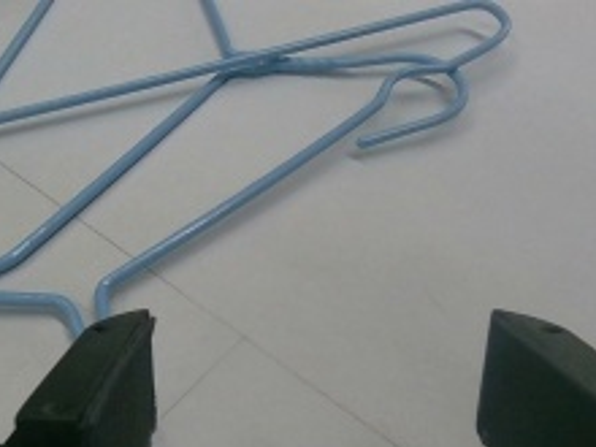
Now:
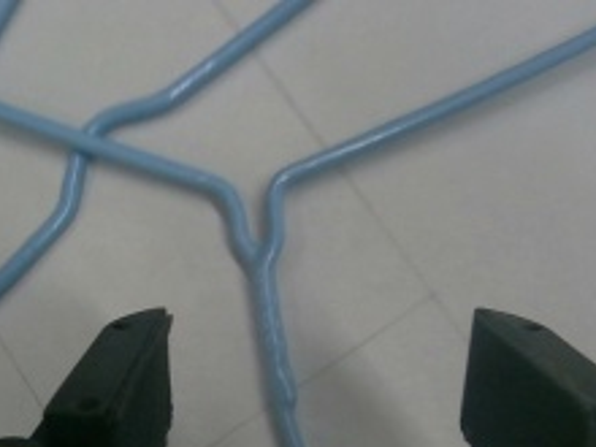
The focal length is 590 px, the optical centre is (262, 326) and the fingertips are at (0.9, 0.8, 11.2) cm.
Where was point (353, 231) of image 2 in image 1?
[169, 309]
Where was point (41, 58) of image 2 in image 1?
out of view
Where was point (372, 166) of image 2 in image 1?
[176, 265]
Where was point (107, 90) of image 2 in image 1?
out of view
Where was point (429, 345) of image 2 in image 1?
[252, 375]
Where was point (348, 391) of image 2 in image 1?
[190, 423]
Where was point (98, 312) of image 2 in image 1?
out of view
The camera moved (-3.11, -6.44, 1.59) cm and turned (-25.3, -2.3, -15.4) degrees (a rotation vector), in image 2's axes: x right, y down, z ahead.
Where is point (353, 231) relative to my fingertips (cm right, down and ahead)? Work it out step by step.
Same point in image 1: (169, 309)
Lens distortion: small
With the camera's turn undone = (169, 309) rotated by (25.3, 2.3, 15.4) degrees = (230, 5)
Parallax in y = 5 - 231 = -226 px
Pixels from centre = 5 - 326 = -321 px
Depth = (focal length * move down - pixels from centre * move ahead) / parallax = (590 * (-6.44) - (-321) * 1.59) / (-226) = (-3799.6 - (-510.39)) / (-226) = -3289.21 / (-226) = 14.6 cm
Right of the camera = (x - centre x) * depth / focal length = (353 - 262) * 14.6 / 590 = 2.3 cm
Down from the camera = (y - centre y) * depth / focal length = (231 - 326) * 14.6 / 590 = -2.4 cm
From the fingertips = (right, down, depth) - fingertips = (2.3, -2.4, 14.6) - (0.9, 0.8, 11.2) = (1.4, -3.2, 3.4) cm
Would the fingertips close on that exact spot? no
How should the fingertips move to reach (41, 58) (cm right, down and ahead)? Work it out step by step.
Same point in image 1: out of view, so can't triangulate
Depth by eye ~ 14.8 cm
Right of the camera = (x - centre x) * depth / focal length = (41 - 262) * 14.8 / 590 = -5.5 cm
Down from the camera = (y - centre y) * depth / focal length = (58 - 326) * 14.8 / 590 = -6.7 cm
From the fingertips = (right, down, depth) - fingertips = (-5.5, -6.7, 14.8) - (0.9, 0.8, 11.2) = (-6.4, -7.5, 3.6) cm
Would the fingertips close on that exact spot? no
